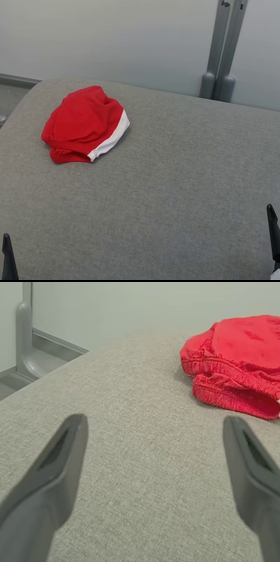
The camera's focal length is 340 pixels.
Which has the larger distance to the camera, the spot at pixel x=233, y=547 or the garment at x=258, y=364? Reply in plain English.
Probably the garment at x=258, y=364.
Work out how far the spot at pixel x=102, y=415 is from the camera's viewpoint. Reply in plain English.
12.1 inches, roughly.
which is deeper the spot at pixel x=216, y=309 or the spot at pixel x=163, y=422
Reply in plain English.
That would be the spot at pixel x=216, y=309.
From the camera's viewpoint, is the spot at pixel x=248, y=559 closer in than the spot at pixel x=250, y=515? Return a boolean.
False
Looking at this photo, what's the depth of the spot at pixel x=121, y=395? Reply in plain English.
About 13.4 inches.
